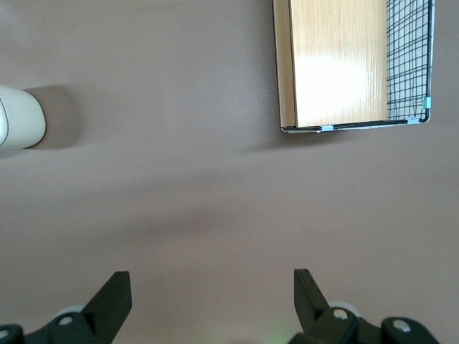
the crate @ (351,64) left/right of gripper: right
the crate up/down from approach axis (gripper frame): 7.7 in up
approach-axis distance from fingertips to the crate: 13.3 in
